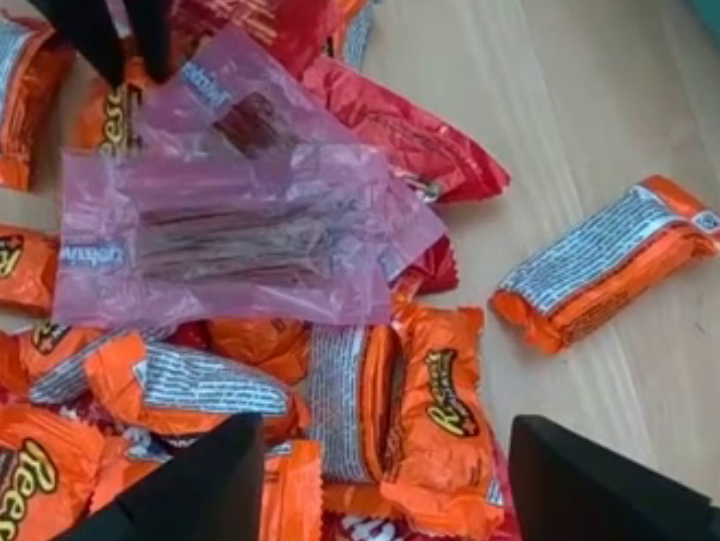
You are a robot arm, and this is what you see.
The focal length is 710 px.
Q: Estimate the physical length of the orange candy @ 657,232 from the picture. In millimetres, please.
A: 75 mm.
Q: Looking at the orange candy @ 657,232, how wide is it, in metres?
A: 0.030 m.
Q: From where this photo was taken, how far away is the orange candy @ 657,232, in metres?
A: 0.226 m.
